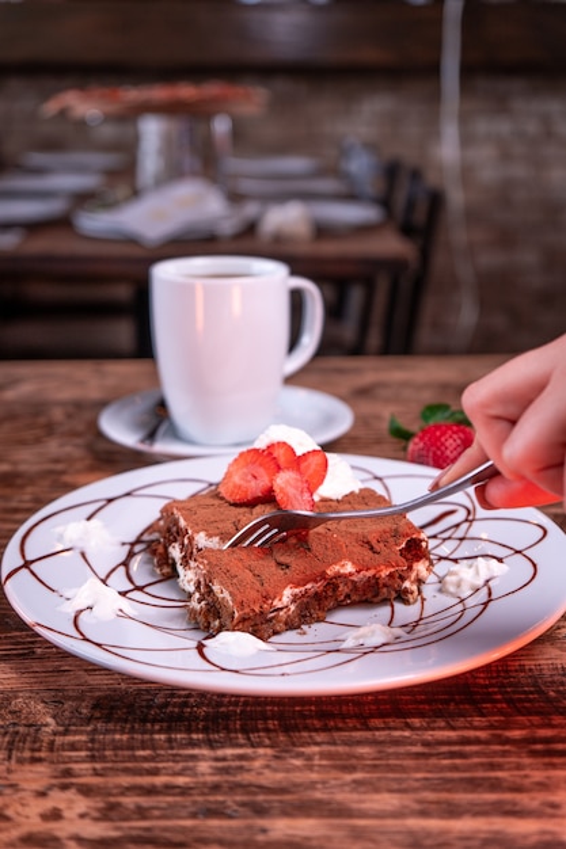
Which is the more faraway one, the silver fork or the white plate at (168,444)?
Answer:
The white plate
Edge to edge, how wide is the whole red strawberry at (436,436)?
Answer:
1.4 inches
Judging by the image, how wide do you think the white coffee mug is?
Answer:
3.7 inches
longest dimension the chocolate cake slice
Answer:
4.8 inches
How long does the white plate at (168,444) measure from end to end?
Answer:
6.0 inches
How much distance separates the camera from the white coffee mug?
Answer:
34.1 inches
